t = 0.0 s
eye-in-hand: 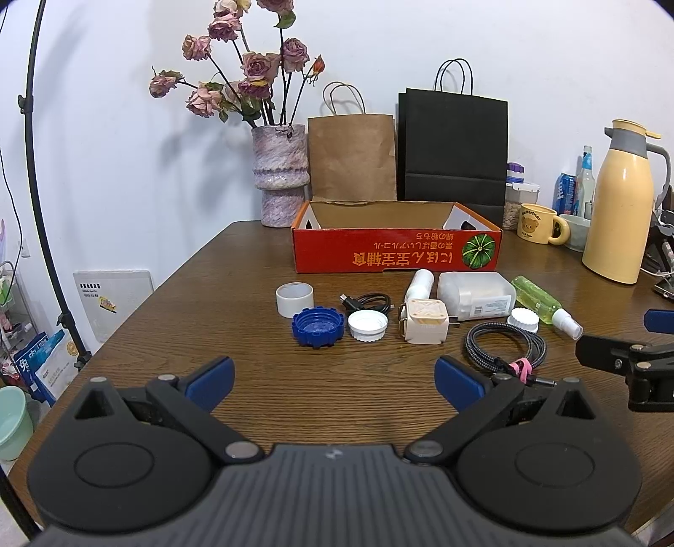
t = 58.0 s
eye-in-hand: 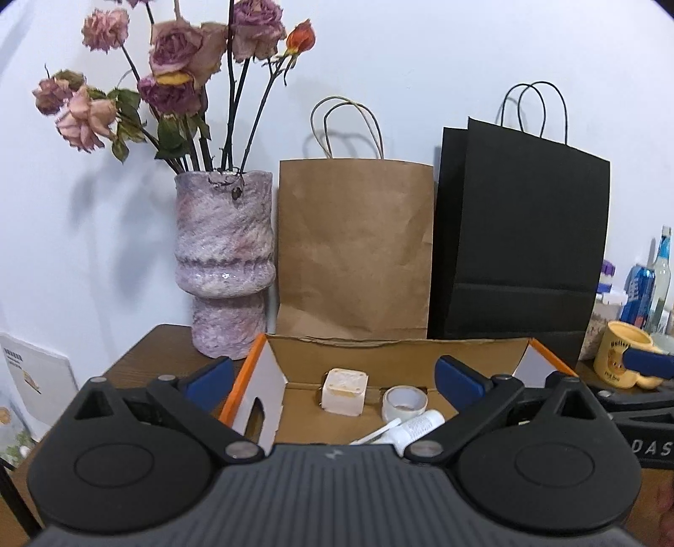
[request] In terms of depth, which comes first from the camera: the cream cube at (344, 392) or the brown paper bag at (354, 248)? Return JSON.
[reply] {"estimate": "cream cube"}
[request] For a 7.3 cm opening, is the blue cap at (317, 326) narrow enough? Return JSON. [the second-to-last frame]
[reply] {"estimate": true}
